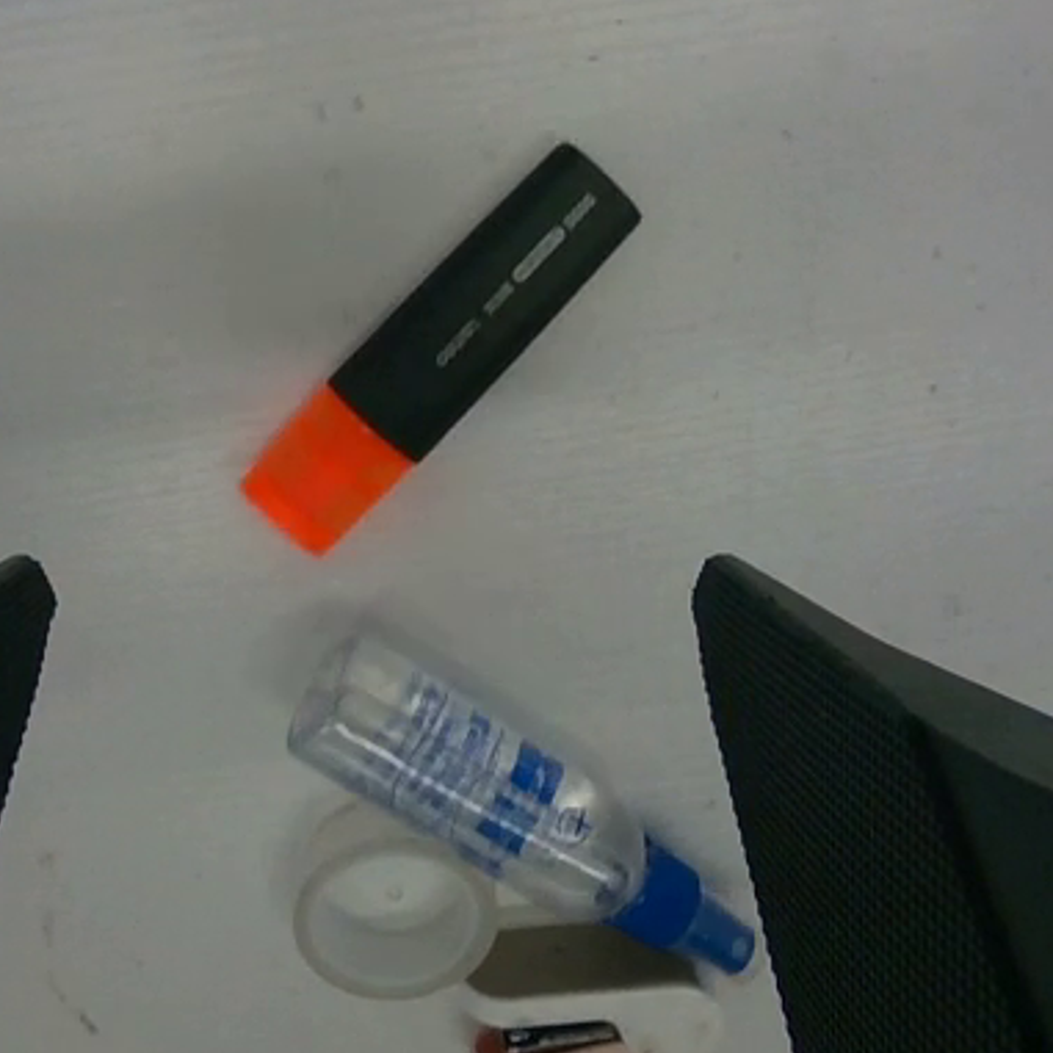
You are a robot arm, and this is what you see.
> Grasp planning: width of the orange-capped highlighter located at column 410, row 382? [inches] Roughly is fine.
1 inch or so.
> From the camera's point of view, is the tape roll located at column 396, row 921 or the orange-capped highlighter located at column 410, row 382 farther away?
The tape roll, I'd say.
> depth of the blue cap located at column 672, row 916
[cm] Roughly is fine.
Approximately 26 centimeters.
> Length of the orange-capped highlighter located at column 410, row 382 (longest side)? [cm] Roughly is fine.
10 centimeters end to end.
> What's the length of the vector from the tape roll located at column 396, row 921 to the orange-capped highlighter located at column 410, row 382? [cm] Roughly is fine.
I'd say 15 centimeters.
